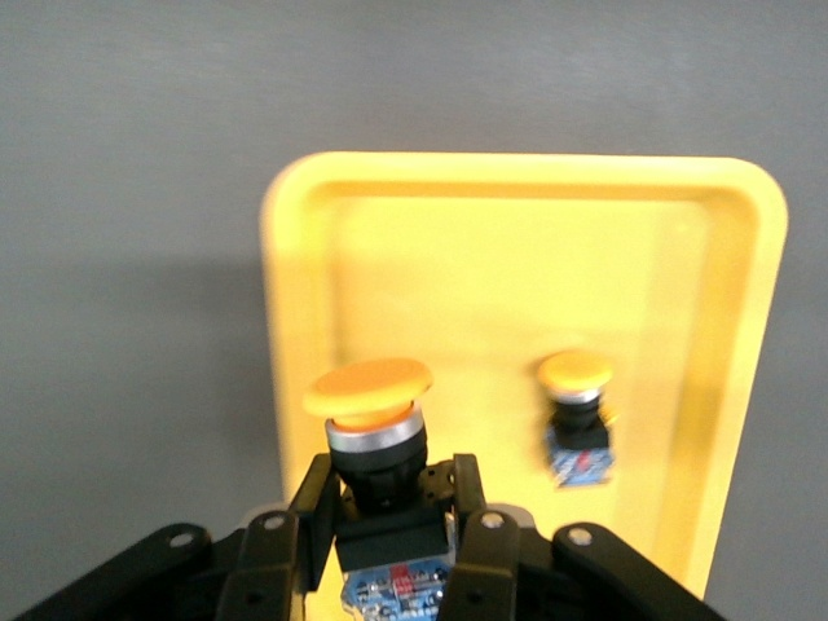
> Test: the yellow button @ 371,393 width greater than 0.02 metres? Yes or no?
Yes.
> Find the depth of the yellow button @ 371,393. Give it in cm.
Around 14.5 centimetres.
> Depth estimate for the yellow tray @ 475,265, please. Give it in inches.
Around 11.4 inches.
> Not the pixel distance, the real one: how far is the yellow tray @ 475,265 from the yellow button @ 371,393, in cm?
Around 15.9 centimetres.
